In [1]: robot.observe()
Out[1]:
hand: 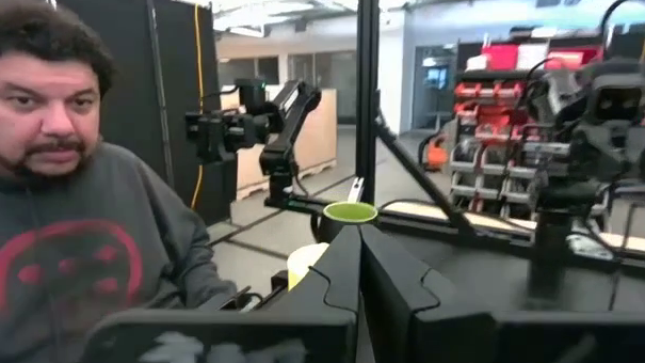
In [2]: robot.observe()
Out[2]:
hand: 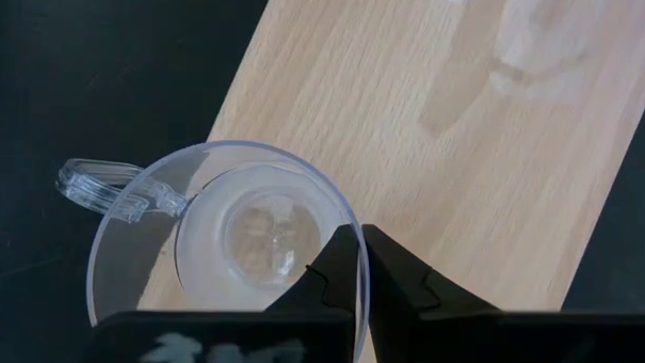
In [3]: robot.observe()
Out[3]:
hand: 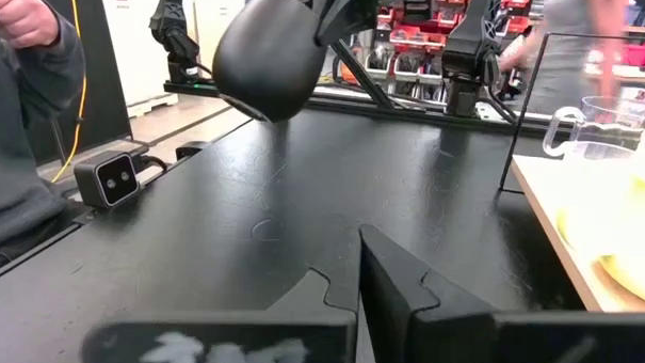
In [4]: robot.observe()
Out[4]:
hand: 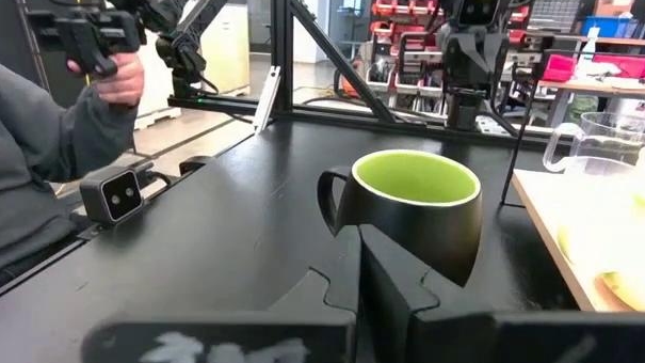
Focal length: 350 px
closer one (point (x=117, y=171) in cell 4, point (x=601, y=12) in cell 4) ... point (x=117, y=171) in cell 4
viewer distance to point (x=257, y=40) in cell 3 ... 303 mm
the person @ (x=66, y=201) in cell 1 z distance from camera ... 465 mm
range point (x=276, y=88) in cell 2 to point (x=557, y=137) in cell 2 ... 146 mm
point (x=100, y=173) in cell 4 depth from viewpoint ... 335 mm
